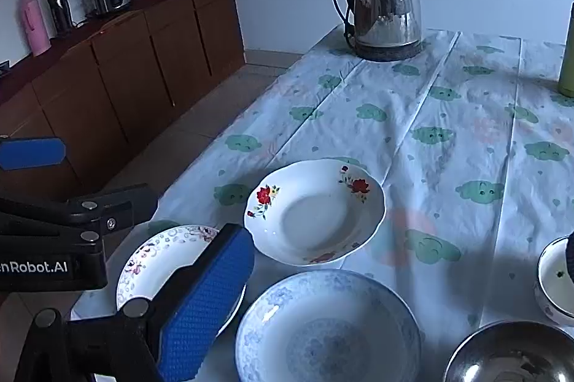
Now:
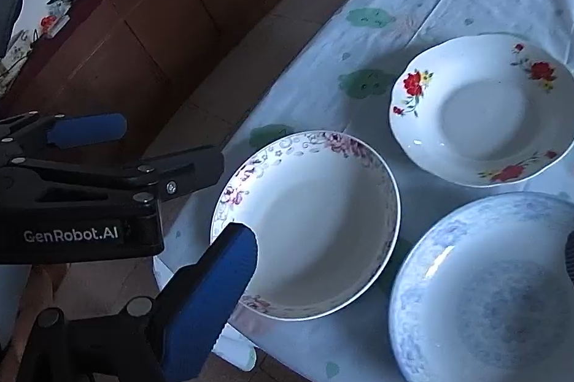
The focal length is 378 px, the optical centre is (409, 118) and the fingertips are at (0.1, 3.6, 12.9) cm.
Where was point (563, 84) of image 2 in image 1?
[374, 195]
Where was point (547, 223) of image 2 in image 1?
[351, 293]
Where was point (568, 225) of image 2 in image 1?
[366, 294]
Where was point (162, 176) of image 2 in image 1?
[103, 212]
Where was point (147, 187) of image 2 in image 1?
[90, 225]
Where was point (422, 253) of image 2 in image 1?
[259, 309]
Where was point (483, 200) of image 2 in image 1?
[301, 274]
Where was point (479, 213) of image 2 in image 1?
[299, 284]
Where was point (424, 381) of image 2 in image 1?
out of view
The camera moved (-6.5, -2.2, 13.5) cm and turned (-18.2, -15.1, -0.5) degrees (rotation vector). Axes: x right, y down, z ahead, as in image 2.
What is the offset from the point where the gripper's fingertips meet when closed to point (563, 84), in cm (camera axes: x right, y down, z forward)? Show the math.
Match in image 1: (374, 195)
Lens distortion: too large to triangulate
Depth by eye ≈ 33.8 cm
Right of the camera ≈ 14.7 cm
Down from the camera ≈ -3.3 cm
Offset = (right, down, depth) - fingertips = (14.7, -3.3, 33.8) - (0.1, 3.6, 12.9) = (14.6, -6.9, 20.9) cm
Between the fingers? no
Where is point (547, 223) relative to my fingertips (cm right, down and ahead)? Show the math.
Match in image 1: (351, 293)
Lens distortion: too large to triangulate
Depth by eye ≈ 26.5 cm
Right of the camera ≈ 10.5 cm
Down from the camera ≈ 7.9 cm
Offset = (right, down, depth) - fingertips = (10.5, 7.9, 26.5) - (0.1, 3.6, 12.9) = (10.4, 4.3, 13.6) cm
Between the fingers? no
